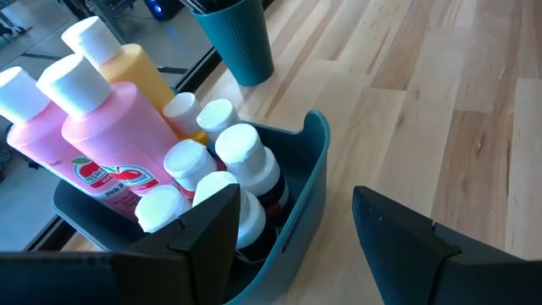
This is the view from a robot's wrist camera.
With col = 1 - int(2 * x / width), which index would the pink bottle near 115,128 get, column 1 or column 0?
column 1
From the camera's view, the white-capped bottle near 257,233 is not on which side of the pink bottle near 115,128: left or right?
left
